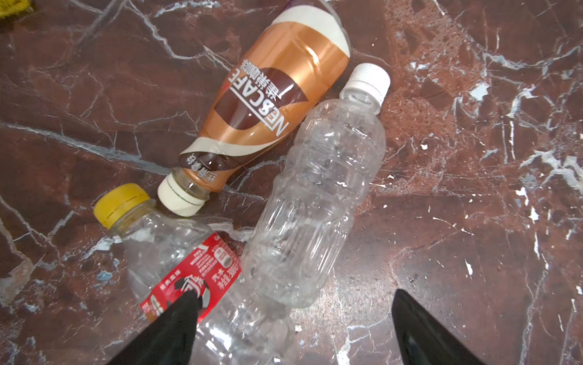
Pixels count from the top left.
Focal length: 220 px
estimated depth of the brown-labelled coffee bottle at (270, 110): 14 centimeters
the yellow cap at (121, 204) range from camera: 14 centimeters
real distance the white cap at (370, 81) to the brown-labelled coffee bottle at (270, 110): 7 centimeters
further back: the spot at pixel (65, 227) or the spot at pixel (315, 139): the spot at pixel (65, 227)
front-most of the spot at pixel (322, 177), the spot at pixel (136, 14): the spot at pixel (322, 177)
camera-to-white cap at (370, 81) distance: 15 centimeters
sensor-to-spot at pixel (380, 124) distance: 15 centimeters
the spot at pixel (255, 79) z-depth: 14 centimeters
